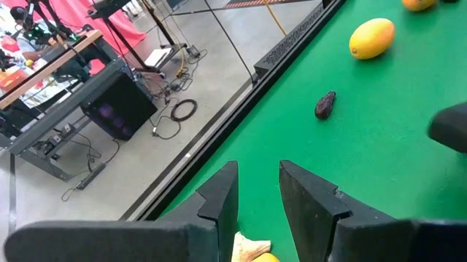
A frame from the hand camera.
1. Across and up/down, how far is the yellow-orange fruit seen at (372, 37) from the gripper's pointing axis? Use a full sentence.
Aligning the claw with the yellow-orange fruit seen at (372, 37) in the end effector's frame takes 20.9 cm to the right and 7.2 cm up.
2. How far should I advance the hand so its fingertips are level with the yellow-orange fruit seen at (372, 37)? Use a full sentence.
The remaining forward travel before the fingers are even with the yellow-orange fruit seen at (372, 37) is 31.2 cm.
